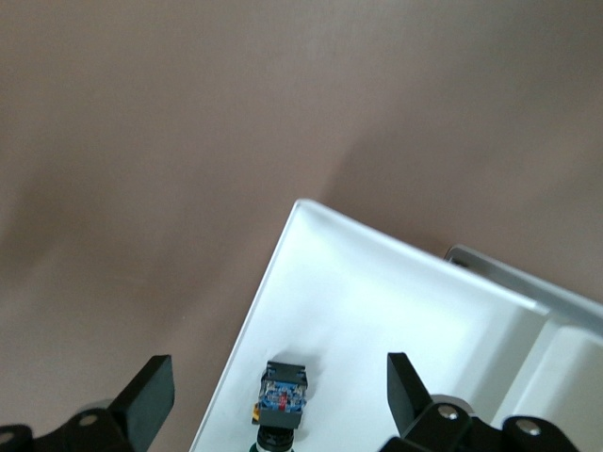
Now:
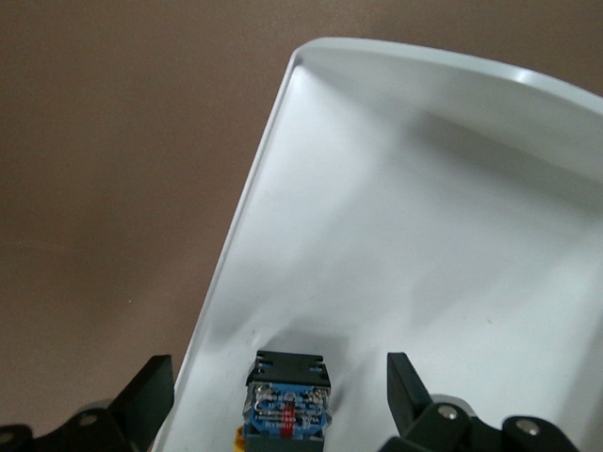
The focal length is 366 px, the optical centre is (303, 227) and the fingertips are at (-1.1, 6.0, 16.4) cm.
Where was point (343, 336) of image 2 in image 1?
[317, 355]
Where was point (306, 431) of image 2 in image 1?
[292, 408]
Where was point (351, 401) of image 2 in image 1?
[320, 392]
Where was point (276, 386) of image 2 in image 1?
[277, 383]
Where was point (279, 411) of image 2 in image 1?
[278, 397]
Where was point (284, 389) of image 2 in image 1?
[281, 385]
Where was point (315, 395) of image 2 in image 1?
[298, 389]
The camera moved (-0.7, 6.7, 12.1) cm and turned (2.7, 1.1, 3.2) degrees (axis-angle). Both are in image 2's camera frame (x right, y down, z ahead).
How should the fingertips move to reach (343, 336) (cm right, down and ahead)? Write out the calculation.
In image 1: (317, 355)
Lens distortion: small
Without the rotation = (317, 355) rotated by (-2.7, -1.1, -3.2) degrees = (318, 374)
Parallax in y = 374 - 336 = 38 px
Pixels from centre = 374 - 227 = 147 px
Depth = (focal length * move down - pixels from centre * move ahead) / parallax = (366 * 6.7 - 147 * 12.1) / 38 = (2452.2 - 1778.7) / 38 = 673.5 / 38 = 17.7 cm
Right of the camera = (x - centre x) * depth / focal length = (343 - 303) * 17.7 / 366 = 1.9 cm
Down from the camera = (y - centre y) * depth / focal length = (336 - 227) * 17.7 / 366 = 5.3 cm
Offset = (right, down, depth) - fingertips = (1.9, 5.3, 17.7) - (-1.1, 6.0, 16.4) = (3.0, -0.7, 1.3) cm
Between the fingers? maybe
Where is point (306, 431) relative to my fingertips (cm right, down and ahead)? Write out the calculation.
In image 1: (292, 408)
Lens distortion: small
Without the rotation = (292, 408) rotated by (-2.7, -1.1, -3.2) degrees = (295, 431)
Parallax in x = 295 - 306 = -11 px
Pixels from centre = 295 - 303 = -8 px
Depth = (focal length * move right - pixels from centre * move ahead) / parallax = (366 * (-0.7) - (-8) * 12.1) / (-11) = (-256.2 - (-96.8)) / (-11) = -159.4 / (-11) = 14.5 cm
Right of the camera = (x - centre x) * depth / focal length = (306 - 303) * 14.5 / 366 = 0.1 cm
Down from the camera = (y - centre y) * depth / focal length = (431 - 227) * 14.5 / 366 = 8.1 cm
Offset = (right, down, depth) - fingertips = (0.1, 8.1, 14.5) - (-1.1, 6.0, 16.4) = (1.2, 2.1, -1.9) cm
Between the fingers? no
